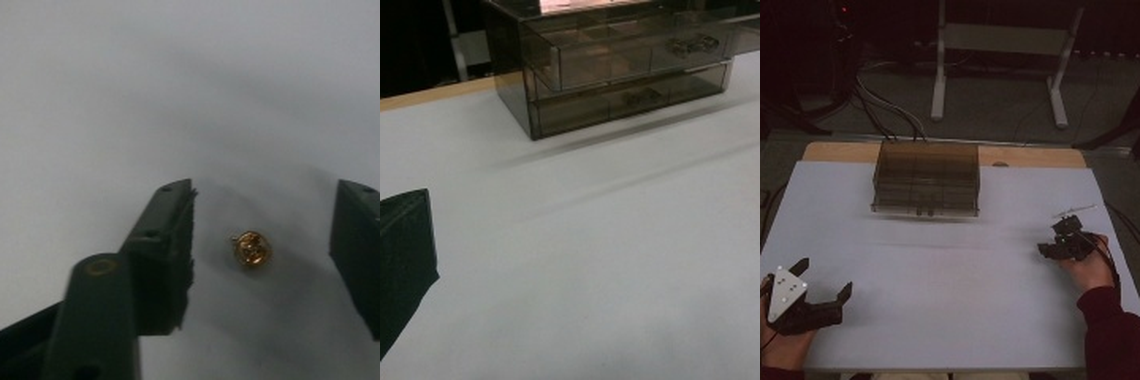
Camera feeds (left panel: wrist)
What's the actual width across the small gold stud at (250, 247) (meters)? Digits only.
0.012
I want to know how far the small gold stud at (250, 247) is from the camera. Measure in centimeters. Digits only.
11.7
